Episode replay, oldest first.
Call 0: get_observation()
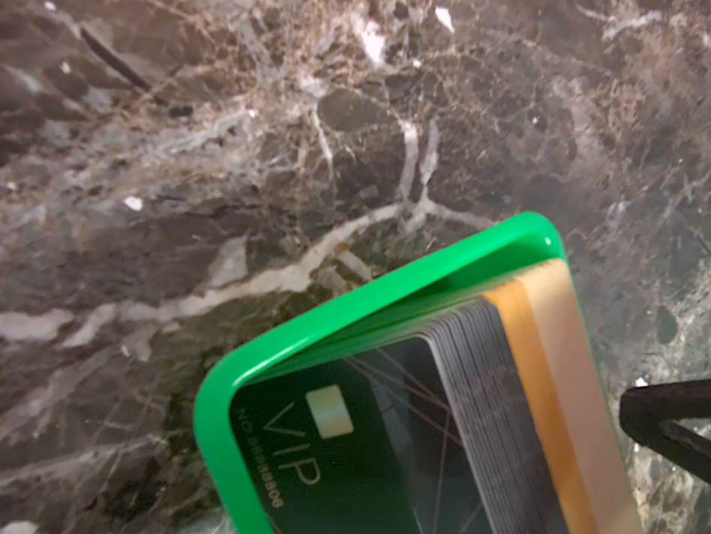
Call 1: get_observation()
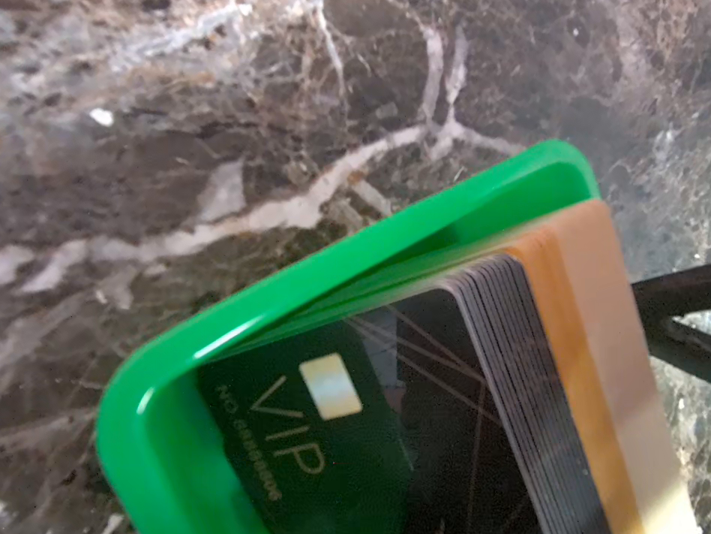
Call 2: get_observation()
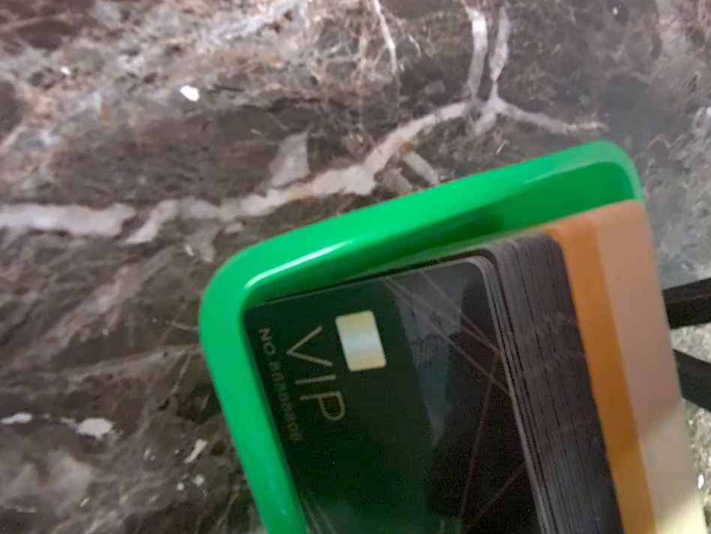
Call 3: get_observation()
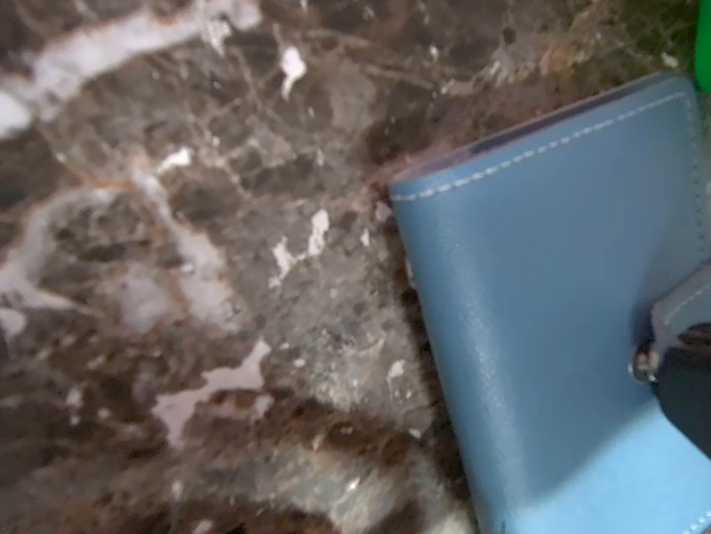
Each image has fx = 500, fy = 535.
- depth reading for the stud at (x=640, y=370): 100 mm
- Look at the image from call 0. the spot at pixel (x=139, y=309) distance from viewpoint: 123 mm
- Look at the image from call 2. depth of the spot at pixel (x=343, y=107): 126 mm
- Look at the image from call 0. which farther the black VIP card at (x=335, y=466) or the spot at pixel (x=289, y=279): The spot at pixel (x=289, y=279)
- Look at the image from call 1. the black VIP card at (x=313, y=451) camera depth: 99 mm
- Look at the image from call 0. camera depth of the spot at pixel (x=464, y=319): 110 mm
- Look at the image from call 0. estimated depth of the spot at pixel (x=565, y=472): 120 mm
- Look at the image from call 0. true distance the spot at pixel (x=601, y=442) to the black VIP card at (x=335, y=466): 71 mm
